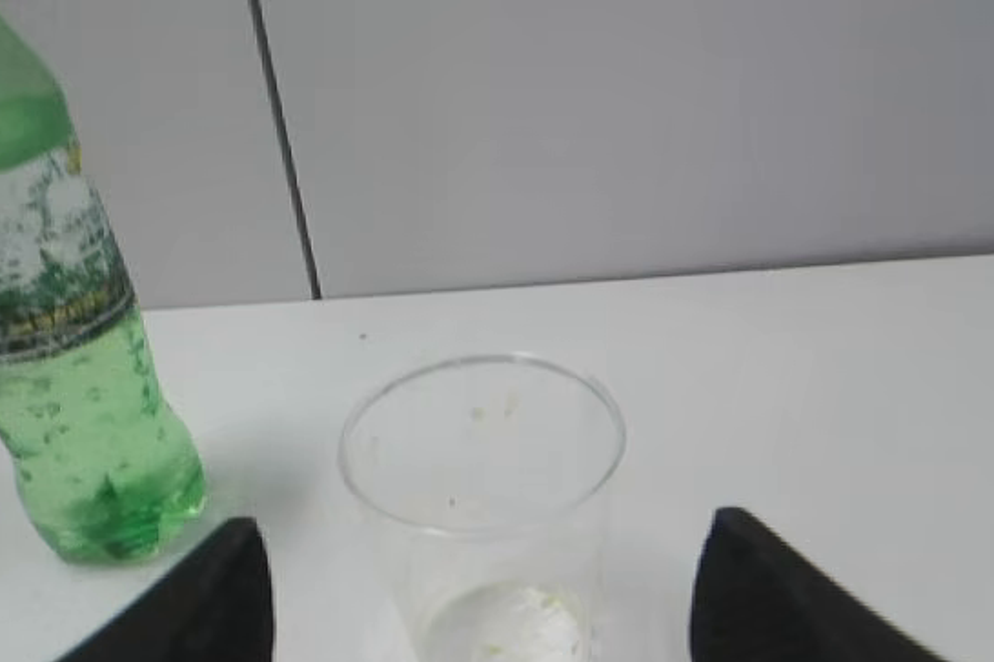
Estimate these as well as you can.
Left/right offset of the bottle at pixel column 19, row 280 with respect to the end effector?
12.6cm left, roughly.
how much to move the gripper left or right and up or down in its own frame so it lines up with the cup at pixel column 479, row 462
Move 0.1cm right and 5.3cm down.
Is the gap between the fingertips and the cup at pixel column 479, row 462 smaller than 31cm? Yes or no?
Yes.
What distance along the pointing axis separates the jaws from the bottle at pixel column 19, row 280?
Estimated 14.4cm.
